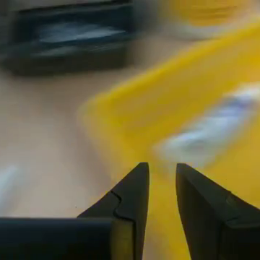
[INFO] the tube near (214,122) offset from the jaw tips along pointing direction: 69 mm
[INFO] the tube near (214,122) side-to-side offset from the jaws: 41 mm to the right
